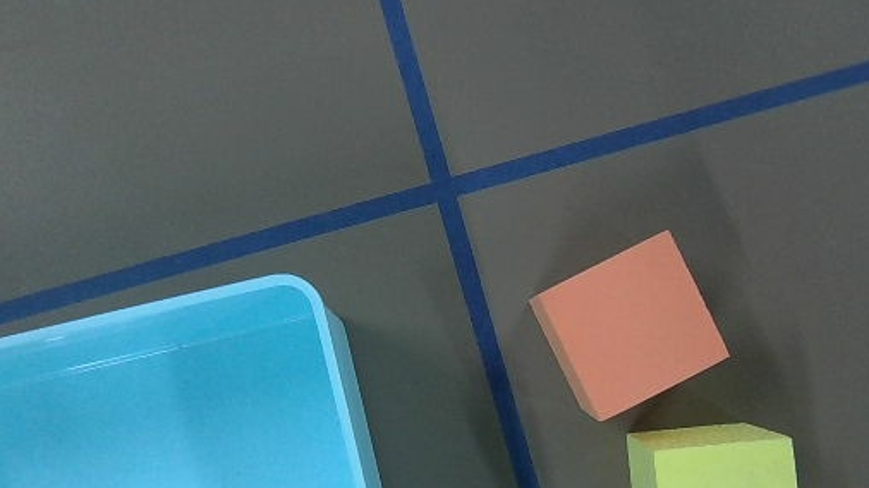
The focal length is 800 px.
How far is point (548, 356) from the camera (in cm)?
39.5
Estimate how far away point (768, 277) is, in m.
0.399
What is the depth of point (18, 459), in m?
0.386
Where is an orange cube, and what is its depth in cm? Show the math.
Position in the image: (627, 325)
Endpoints: (561, 362), (699, 293)
Apparent size = sqrt((699 - 561)^2 + (362 - 293)^2) = 154 px
Real size: about 6.6 cm
Distance from the camera = focal length * real size / apparent size = 800 * 6.6 / 154 = 34.3 cm
